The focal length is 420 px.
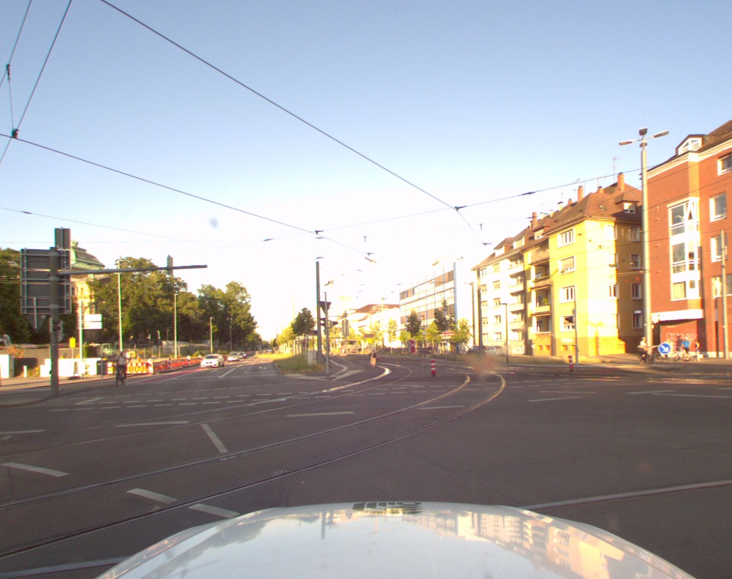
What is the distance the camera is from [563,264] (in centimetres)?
4928

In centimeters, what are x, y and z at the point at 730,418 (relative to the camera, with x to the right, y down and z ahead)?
(654, 228, 710)

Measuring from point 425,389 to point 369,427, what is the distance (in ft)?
21.8

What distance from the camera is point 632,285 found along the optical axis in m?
46.2

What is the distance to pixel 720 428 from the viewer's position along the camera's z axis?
6358 mm

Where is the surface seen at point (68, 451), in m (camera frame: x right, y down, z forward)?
(-4.80, 2.60, 6.72)

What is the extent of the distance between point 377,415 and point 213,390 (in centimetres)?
1056

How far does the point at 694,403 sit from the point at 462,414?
5028mm

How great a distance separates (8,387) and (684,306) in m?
49.6

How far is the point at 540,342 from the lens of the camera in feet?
172

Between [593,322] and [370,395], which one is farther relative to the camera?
[593,322]

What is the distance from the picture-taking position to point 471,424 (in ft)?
25.0

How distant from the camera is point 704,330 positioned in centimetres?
3382

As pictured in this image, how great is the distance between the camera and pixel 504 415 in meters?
8.32

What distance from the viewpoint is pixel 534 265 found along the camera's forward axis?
5837 cm

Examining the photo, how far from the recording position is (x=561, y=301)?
49054 millimetres

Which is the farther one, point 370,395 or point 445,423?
point 370,395

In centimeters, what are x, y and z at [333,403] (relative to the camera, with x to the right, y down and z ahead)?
(-86, 304, 1107)

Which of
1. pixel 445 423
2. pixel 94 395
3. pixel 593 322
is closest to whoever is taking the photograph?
pixel 445 423

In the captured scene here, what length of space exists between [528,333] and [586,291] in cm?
1537

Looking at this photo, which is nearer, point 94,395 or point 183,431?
point 183,431

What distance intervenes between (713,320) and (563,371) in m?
22.9

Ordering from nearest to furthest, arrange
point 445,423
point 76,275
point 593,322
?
point 445,423
point 76,275
point 593,322
